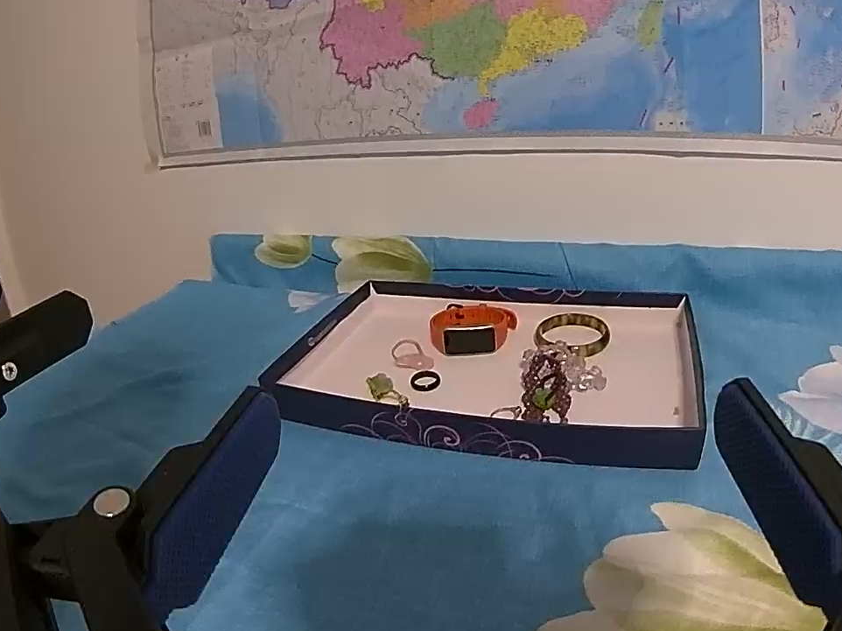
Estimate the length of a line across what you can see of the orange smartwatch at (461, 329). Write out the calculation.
Physical size ~ 6.6 cm
Edges: (430, 329), (510, 329)
Size in the image = 510 - 430 = 80 px
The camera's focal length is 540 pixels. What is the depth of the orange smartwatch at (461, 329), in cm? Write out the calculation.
Distance from the camera = focal length * physical size / size in the image = 540 * 6.6 / 80 = 44.5 cm
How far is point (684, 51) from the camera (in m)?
0.459
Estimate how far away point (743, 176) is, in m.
0.479
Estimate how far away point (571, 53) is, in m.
0.488
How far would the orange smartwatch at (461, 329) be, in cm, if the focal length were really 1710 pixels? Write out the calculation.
Distance from the camera = focal length * physical size / size in the image = 1710 * 6.6 / 80 = 141.1 cm
